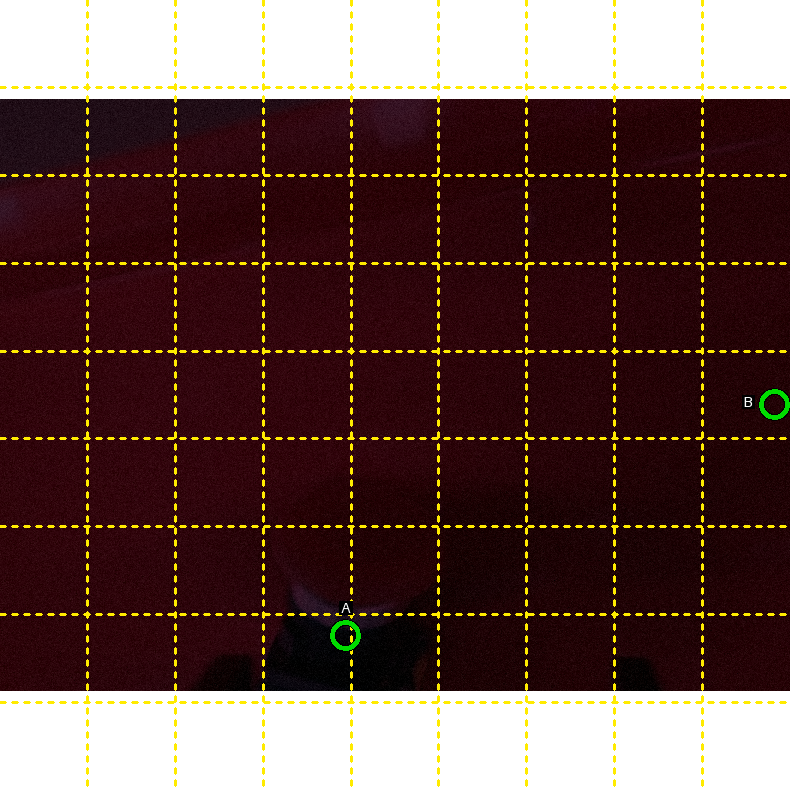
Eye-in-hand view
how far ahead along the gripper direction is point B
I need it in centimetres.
1.1 centimetres along the approach axis.
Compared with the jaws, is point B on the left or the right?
Confirmed: right.
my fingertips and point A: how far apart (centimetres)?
2.2 centimetres from the fingertips.
